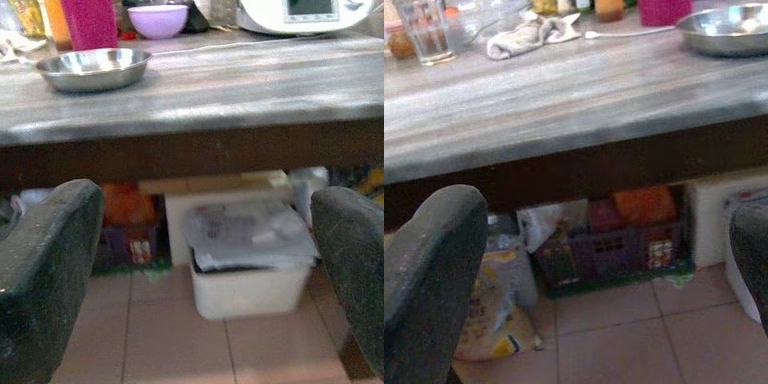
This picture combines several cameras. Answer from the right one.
(1) Camera-to-purple crate at x=614, y=243 range?
Solution: roughly 38.5 inches
(2) Estimate the real-world distance between the purple crate at x=614, y=243 and the point at x=496, y=168.
Solution: roughly 26.6 inches
(3) hey which is further back, the point at x=524, y=293 or the crumpled cloth at x=524, y=35
Solution: the point at x=524, y=293
(4) Could you tell me how far apart the point at x=524, y=293 and the crumpled cloth at x=524, y=35 really are?
Solution: roughly 25.6 inches
(5) does the camera sit more than 6 inches from the point at x=496, y=168
Reply YES or NO.
Solution: YES
(6) Is it the case that the point at x=416, y=378 lies farther from the camera than the point at x=689, y=263? Reply YES or NO.
Solution: NO
(7) Length of the straight line joining the point at x=580, y=375 and the point at x=425, y=305?
Solution: roughly 35.3 inches
(8) Tell me which of the point at x=580, y=375 and the point at x=425, y=305 is more distant from the lens.
Solution: the point at x=580, y=375
